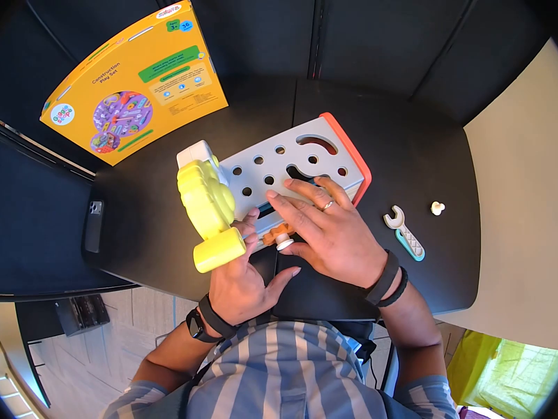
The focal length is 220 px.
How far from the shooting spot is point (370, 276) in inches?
9.52

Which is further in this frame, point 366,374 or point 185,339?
point 366,374

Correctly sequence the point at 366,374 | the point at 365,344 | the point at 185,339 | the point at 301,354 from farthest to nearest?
the point at 366,374, the point at 365,344, the point at 301,354, the point at 185,339

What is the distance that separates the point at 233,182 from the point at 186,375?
14.47 inches

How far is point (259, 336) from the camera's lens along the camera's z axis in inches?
13.59

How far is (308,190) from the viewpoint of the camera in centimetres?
26.3

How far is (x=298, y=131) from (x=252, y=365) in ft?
1.232

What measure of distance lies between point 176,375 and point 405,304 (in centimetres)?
40.6

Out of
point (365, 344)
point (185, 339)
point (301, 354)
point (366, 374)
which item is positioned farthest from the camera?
point (366, 374)

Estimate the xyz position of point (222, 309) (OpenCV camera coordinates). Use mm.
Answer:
(-76, 135, 260)

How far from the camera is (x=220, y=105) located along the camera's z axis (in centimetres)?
48.9

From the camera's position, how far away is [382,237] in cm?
43.3

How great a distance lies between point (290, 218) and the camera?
237 millimetres

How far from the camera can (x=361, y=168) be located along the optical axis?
0.962ft

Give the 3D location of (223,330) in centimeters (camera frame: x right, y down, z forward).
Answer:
(-7.7, 16.8, 25.9)

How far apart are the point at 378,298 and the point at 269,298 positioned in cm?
14.7

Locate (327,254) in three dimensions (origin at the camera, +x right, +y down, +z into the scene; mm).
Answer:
(55, 50, 235)

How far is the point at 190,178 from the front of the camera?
162mm

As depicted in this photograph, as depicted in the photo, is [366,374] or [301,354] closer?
[301,354]

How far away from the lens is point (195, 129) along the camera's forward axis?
19.91 inches

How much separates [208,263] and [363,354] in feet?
1.711

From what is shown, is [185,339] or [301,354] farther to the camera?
[301,354]

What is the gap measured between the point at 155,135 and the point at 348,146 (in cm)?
48.3
